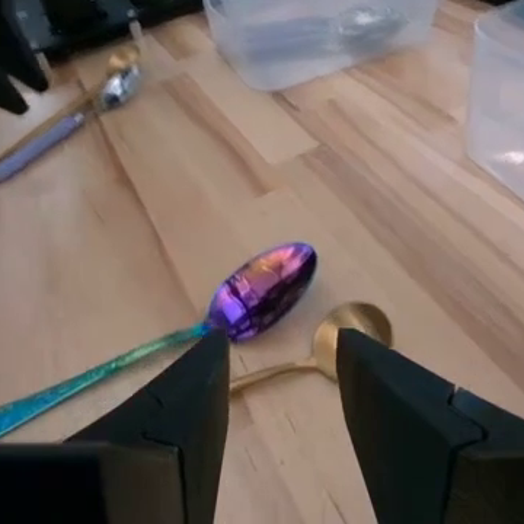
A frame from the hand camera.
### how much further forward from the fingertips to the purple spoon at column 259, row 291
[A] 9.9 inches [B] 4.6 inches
B

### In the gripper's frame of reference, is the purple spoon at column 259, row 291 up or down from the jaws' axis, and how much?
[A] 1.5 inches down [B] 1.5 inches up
A

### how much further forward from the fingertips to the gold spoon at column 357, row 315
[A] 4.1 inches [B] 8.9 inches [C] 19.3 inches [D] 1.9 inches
A

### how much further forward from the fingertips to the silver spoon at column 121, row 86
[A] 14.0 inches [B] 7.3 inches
A

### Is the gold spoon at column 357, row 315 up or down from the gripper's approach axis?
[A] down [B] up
A

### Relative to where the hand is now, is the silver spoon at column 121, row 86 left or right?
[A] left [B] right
A

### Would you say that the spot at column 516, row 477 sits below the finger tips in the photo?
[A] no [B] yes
B

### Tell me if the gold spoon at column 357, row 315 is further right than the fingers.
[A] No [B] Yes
B

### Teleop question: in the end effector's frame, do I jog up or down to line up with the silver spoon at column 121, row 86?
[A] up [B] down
A

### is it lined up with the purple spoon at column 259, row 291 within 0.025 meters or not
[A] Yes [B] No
B

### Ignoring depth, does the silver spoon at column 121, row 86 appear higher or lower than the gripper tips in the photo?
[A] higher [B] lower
A

